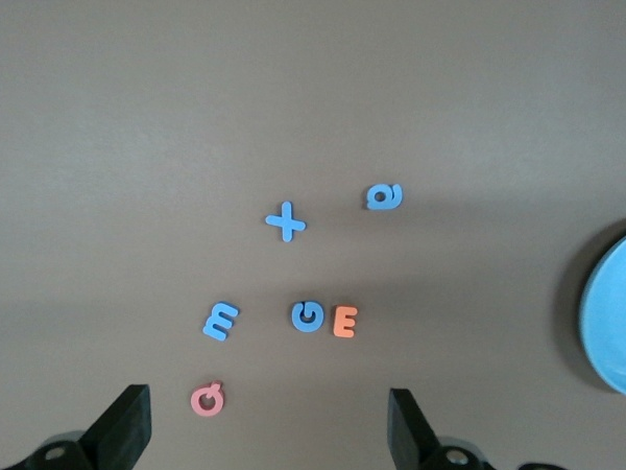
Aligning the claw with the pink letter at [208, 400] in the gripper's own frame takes 81mm to the left and 112mm down.
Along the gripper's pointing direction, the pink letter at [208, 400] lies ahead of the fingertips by 249mm.
